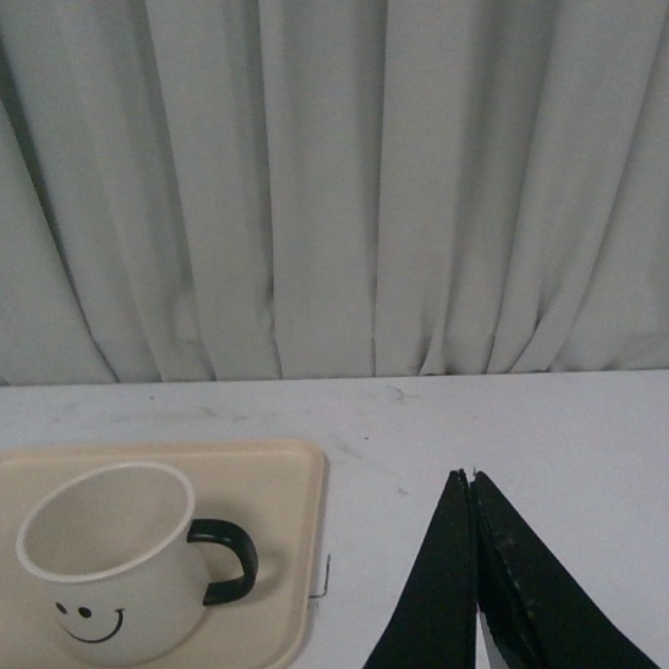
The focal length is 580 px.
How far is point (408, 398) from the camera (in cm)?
60.3
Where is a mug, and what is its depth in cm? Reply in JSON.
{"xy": [142, 571], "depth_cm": 30.6}
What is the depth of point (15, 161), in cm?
47.1
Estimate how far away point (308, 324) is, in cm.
58.1
